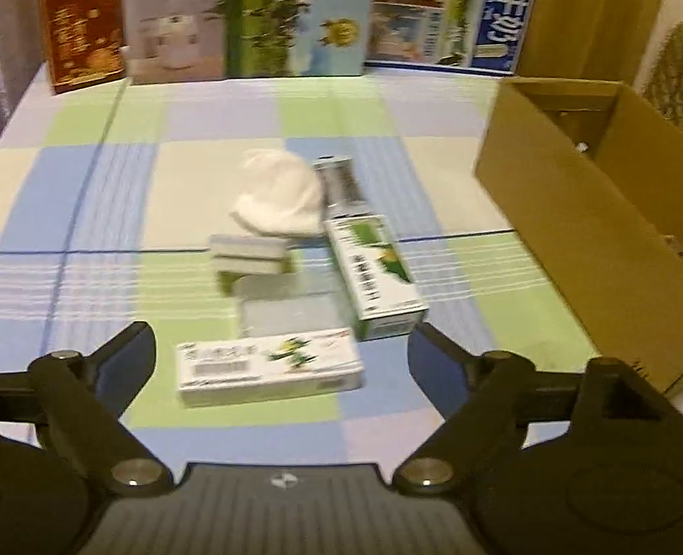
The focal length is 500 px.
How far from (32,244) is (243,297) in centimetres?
20.9

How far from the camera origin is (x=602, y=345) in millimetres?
402

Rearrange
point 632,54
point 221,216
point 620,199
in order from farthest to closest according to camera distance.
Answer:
point 632,54 → point 221,216 → point 620,199

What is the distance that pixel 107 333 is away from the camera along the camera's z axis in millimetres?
355

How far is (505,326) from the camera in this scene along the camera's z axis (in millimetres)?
419

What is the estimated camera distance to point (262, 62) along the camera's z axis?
24.70 inches

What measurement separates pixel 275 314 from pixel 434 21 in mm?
536

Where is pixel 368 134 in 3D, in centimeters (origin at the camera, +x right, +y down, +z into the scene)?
(3.5, -17.4, 58.8)

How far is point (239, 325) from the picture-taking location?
0.382 meters

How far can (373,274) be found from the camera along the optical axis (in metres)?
0.400

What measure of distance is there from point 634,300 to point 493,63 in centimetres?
53.2

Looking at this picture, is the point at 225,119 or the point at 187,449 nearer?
the point at 187,449

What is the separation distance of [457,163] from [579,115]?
0.554ft

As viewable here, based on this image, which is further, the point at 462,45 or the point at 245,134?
the point at 462,45

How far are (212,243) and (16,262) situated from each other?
0.193 meters

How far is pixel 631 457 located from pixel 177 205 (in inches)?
18.05

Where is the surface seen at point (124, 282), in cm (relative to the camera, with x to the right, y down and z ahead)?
(-18.1, 0.7, 39.1)

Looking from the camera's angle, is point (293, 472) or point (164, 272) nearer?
point (293, 472)

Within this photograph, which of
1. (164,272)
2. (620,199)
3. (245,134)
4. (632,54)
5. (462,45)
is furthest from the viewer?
(632,54)

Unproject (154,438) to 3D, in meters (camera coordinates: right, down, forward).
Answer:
(-0.122, 0.112, 0.307)

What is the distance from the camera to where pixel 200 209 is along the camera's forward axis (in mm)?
460

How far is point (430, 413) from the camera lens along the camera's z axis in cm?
35.3

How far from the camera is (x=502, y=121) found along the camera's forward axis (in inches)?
18.94
